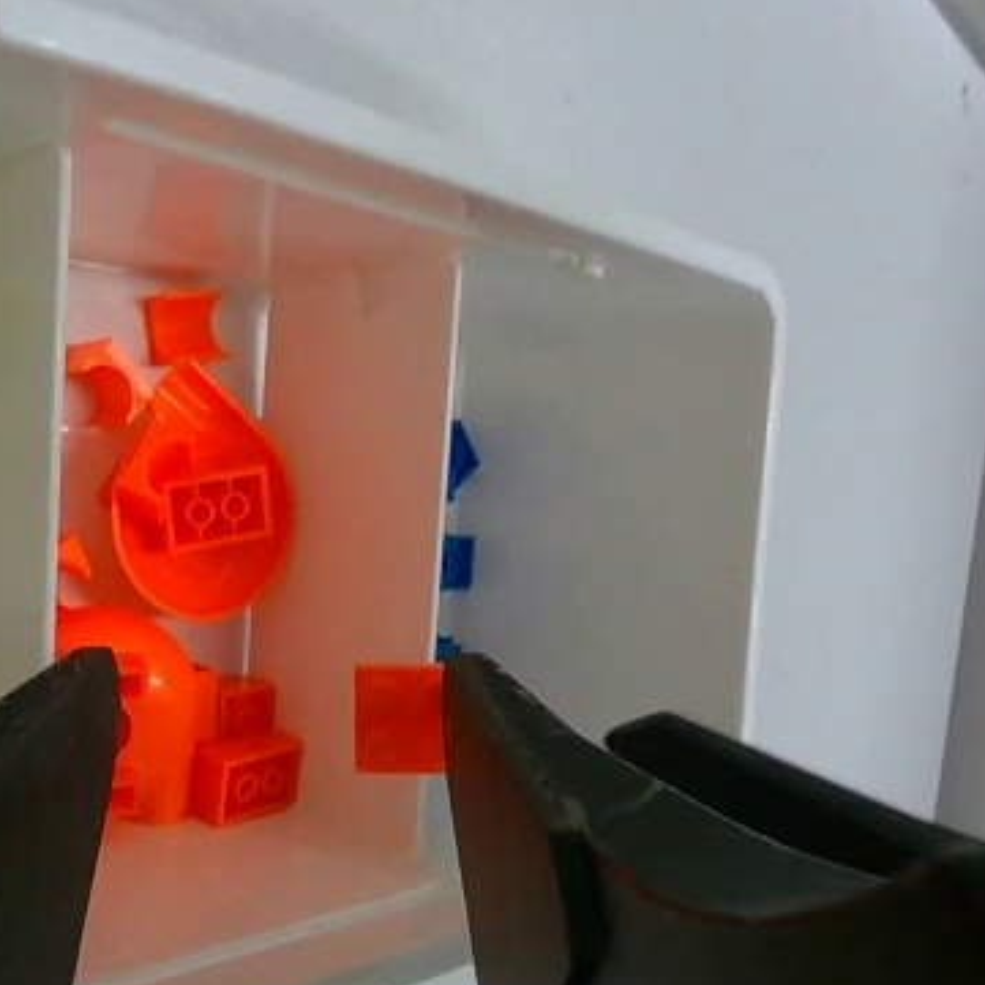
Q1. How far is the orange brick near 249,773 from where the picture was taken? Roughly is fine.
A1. Depth: 240 mm.

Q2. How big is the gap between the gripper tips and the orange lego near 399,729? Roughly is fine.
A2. Around 18 mm, I'd say.

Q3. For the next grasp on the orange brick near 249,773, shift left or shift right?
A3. I'd say left.

